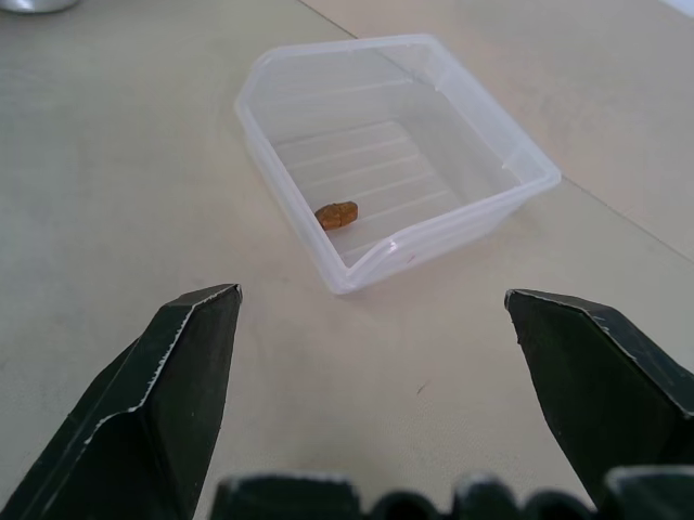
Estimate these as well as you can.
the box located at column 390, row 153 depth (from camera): 26.9 centimeters
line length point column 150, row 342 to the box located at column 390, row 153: 22.6 centimeters
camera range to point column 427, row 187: 25.7 centimeters
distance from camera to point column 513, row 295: 10.1 centimeters
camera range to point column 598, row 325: 7.0 centimeters
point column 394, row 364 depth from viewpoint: 18.7 centimeters
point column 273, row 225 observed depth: 21.5 centimeters
